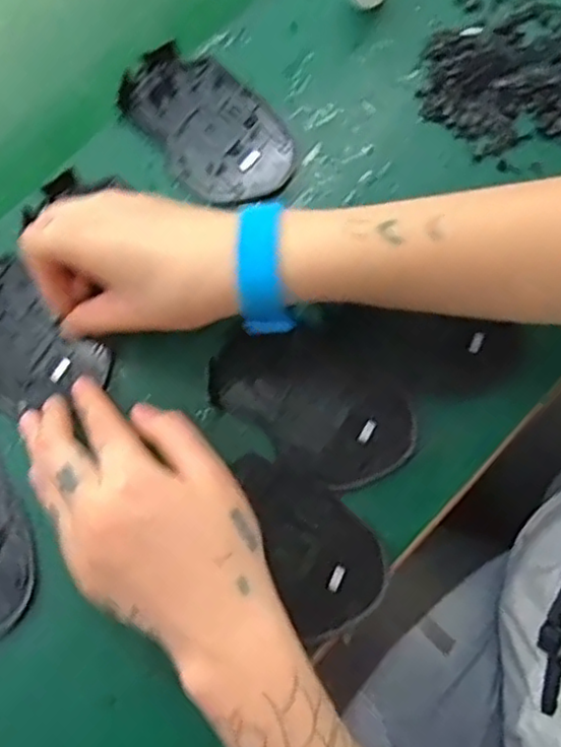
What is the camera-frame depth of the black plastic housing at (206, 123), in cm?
41.7
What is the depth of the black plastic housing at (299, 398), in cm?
37.1
